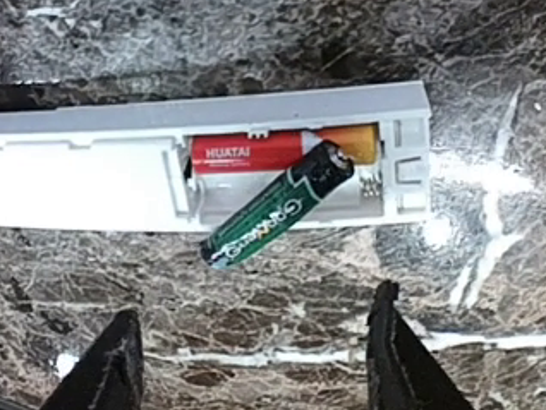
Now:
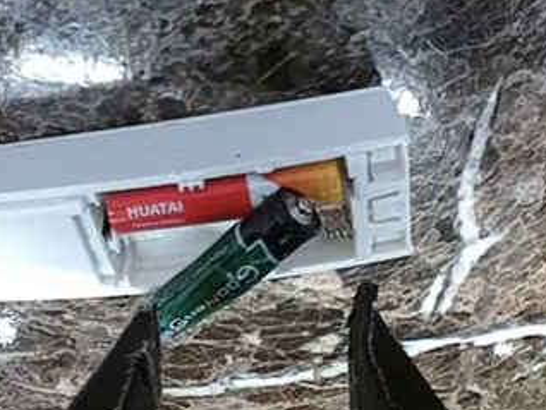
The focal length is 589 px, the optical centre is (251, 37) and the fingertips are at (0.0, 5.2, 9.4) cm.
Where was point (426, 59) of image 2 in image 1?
[456, 63]
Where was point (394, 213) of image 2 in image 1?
[415, 176]
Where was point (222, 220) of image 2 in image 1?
[278, 168]
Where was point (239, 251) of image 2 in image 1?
[288, 187]
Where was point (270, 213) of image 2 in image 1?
[315, 157]
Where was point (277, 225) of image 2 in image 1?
[319, 165]
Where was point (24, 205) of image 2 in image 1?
[126, 141]
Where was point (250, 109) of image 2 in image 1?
[313, 90]
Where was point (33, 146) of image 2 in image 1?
[138, 106]
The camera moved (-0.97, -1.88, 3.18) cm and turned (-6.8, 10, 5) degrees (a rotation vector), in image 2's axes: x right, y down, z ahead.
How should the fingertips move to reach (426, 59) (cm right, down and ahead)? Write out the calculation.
Same point in image 1: (456, 63)
Lens distortion: small
Corrected for the turn = (456, 63) rotated by (6.8, -10, -5) degrees = (345, -20)
Disparity in x = 345 − 426 = -81 px
Pixels from centre = 345 − 251 = 94 px
Depth = (focal length × move right − pixels from centre × move ahead) ÷ disparity = (589 × (-0.97) − 94 × 3.18) ÷ (-81) = (-571.33 − 298.92) ÷ (-81) = -870.25 ÷ (-81) = 10.7 cm
Right of the camera = (x − centre x) × depth ÷ focal length = (426 − 251) × 10.7 ÷ 589 = 3.2 cm
Down from the camera = (y − centre y) × depth ÷ focal length = (59 − 37) × 10.7 ÷ 589 = 0.4 cm
From the fingertips = (right, down, depth) − fingertips = (3.2, 0.4, 10.7) − (0.0, 5.2, 9.4) = (3.2, -4.8, 1.3) cm
Between the fingers? no
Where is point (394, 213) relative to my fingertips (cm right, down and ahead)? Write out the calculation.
Same point in image 1: (415, 176)
Lens distortion: large, but it has little effect on this depth
Corrected for the turn = (415, 176) rotated by (6.8, -10, -5) degrees = (314, 91)
Disparity in y = 91 − 213 = -122 px
Pixels from centre = 91 − 37 = 54 px
Depth = (focal length × move down − pixels from centre × move ahead) ÷ disparity = (589 × (-1.88) − 54 × 3.18) ÷ (-122) = (-1107.32 − 171.72) ÷ (-122) = -1279.04 ÷ (-122) = 10.5 cm
Right of the camera ≈ 2.7 cm
Down from the camera ≈ 3.3 cm
From the fingertips = (right, down, depth) − fingertips = (2.7, 3.3, 10.5) − (0.0, 5.2, 9.4) = (2.7, -1.9, 1.1) cm
Between the fingers? no
